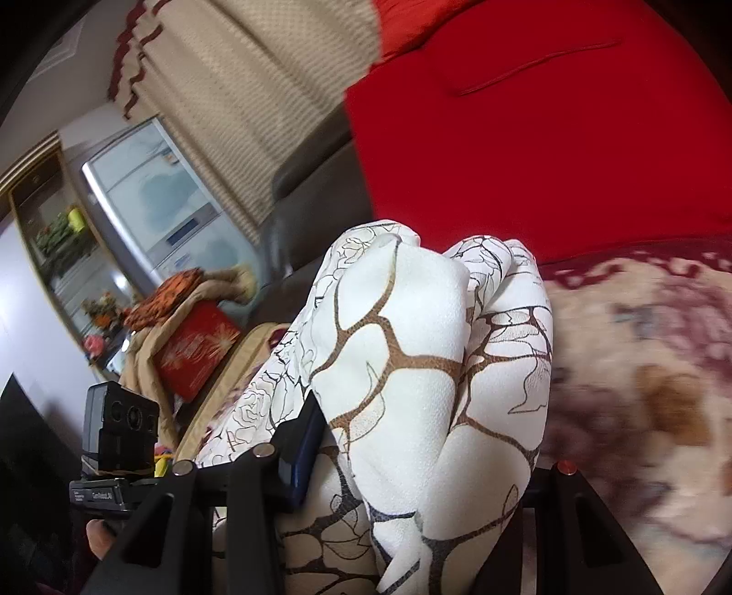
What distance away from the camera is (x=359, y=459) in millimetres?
70

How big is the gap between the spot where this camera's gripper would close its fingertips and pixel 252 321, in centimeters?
86.5

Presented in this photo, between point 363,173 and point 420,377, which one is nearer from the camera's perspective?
point 420,377

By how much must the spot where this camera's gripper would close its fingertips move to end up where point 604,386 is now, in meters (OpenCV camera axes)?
(0.182, 0.014, 0.034)

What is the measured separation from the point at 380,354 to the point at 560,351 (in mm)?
228

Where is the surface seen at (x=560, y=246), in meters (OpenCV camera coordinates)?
(0.266, -0.105, 0.323)

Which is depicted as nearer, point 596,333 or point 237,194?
point 596,333

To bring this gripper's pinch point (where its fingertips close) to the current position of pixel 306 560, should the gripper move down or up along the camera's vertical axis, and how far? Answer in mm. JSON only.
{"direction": "down", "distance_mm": 31}

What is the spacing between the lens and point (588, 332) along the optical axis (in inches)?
8.24

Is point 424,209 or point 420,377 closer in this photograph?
point 420,377

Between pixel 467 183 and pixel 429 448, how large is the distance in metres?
0.449

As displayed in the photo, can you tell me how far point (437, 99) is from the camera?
40.0 cm

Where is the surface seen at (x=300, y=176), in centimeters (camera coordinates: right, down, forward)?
(-20.7, -42.8, 74.1)

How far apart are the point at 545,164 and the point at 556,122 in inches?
3.02

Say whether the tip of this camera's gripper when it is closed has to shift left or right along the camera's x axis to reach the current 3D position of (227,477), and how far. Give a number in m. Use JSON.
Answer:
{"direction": "left", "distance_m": 0.044}

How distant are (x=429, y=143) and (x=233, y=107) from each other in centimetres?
92.0

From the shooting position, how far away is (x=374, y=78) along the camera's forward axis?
1.535 feet

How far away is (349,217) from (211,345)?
0.555m

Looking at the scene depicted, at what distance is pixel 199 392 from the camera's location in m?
0.728

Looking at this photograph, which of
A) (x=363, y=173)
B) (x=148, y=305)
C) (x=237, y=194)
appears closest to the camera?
(x=363, y=173)

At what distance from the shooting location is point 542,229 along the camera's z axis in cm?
33.9

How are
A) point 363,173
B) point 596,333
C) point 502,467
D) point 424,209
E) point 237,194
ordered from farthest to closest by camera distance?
point 237,194 > point 363,173 > point 424,209 > point 596,333 > point 502,467

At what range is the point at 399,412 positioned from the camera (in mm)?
70

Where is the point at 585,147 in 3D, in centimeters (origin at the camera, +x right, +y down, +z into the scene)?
(30.3, -24.7, 25.5)

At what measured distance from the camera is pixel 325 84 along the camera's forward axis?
2.149 ft

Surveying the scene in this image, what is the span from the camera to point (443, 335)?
7.3 cm

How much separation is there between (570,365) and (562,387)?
0.081 feet
